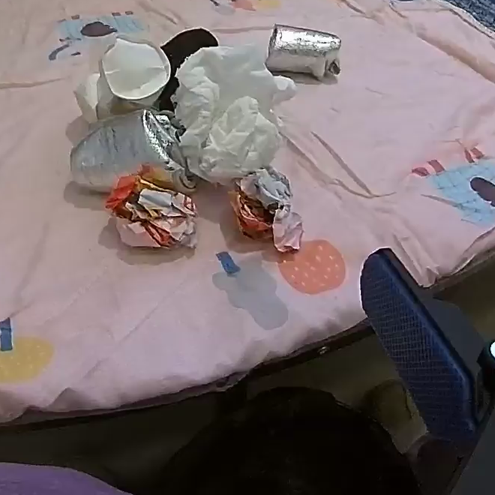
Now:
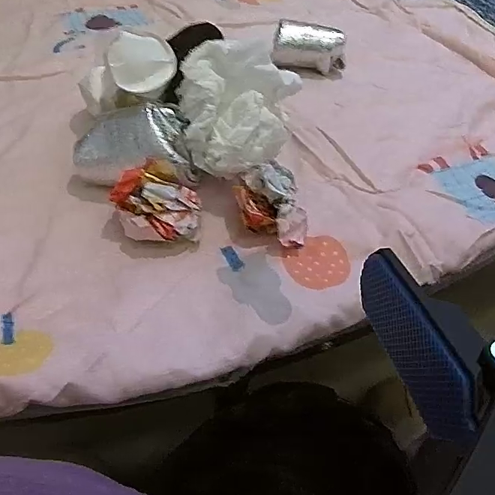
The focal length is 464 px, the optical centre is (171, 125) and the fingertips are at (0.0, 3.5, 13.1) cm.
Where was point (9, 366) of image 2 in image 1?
[8, 372]
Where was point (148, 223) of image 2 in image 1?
[144, 230]
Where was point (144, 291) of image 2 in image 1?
[141, 297]
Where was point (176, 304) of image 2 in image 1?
[173, 309]
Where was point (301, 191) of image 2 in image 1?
[297, 196]
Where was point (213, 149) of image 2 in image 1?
[208, 155]
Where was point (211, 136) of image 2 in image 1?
[206, 142]
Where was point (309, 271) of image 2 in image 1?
[305, 275]
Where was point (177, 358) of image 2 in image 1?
[174, 363]
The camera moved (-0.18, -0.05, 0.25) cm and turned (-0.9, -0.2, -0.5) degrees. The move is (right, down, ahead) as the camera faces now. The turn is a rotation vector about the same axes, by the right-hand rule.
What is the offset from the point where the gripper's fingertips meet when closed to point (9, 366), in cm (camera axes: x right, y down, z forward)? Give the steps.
In image 1: (8, 372)
Lens distortion: too large to triangulate
Estimated depth ≈ 19.5 cm
Right of the camera ≈ -8.0 cm
Down from the camera ≈ 11.8 cm
From the fingertips = (right, down, depth) − fingertips = (-8.0, 11.8, 19.5) − (0.0, 3.5, 13.1) = (-8.0, 8.3, 6.4) cm
Between the fingers? no
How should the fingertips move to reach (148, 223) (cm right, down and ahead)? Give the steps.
In image 1: (144, 230)
Lens distortion: small
Without the rotation = (144, 230) rotated by (0.9, 0.2, 0.5) degrees = (145, 222)
Parallax in x = 145 − 148 = -3 px, too small to triangulate
Estimated depth ≈ 28.1 cm
Right of the camera ≈ -1.4 cm
Down from the camera ≈ 6.1 cm
From the fingertips = (right, down, depth) − fingertips = (-1.4, 6.1, 28.1) − (0.0, 3.5, 13.1) = (-1.4, 2.6, 15.0) cm
Between the fingers? no
